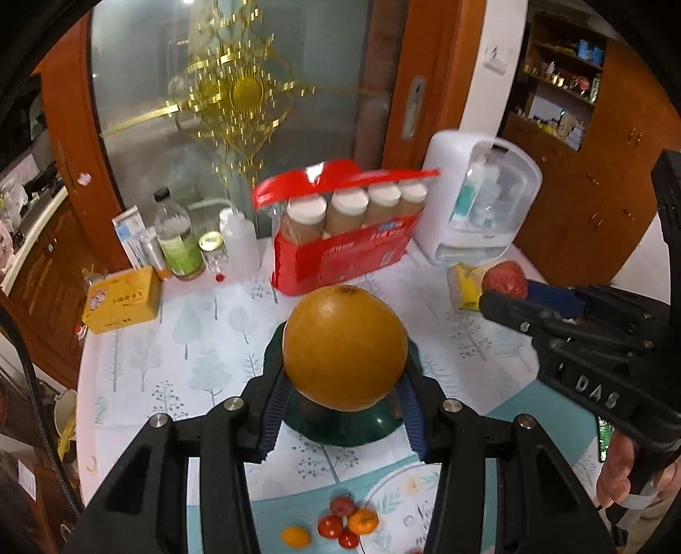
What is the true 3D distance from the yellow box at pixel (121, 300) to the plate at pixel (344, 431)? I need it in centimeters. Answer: It comes to 45.6 cm.
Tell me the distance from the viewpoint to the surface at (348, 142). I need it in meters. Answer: Looks like 0.513 m.
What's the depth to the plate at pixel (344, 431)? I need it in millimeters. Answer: About 319 mm.
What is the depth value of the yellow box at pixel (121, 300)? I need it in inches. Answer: Estimated at 14.5 in.
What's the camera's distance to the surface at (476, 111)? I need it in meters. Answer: The surface at (476, 111) sits about 0.468 m away.
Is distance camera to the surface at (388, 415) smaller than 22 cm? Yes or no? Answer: no
